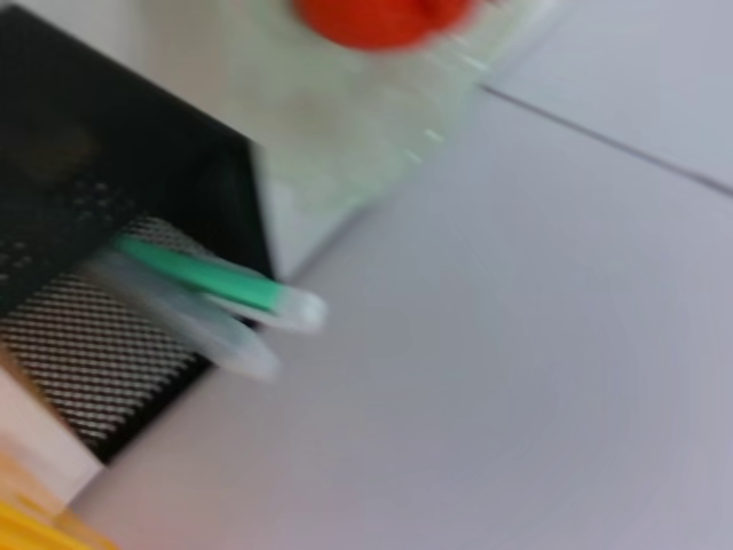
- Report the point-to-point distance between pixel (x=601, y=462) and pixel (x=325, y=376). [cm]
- Somewhere around 15.4 cm.
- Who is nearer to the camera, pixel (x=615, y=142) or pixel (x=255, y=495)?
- Pixel (x=255, y=495) is closer.
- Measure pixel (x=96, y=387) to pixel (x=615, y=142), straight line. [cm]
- 38.1 cm or so.
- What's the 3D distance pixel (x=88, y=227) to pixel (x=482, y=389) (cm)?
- Roughly 27.1 cm.
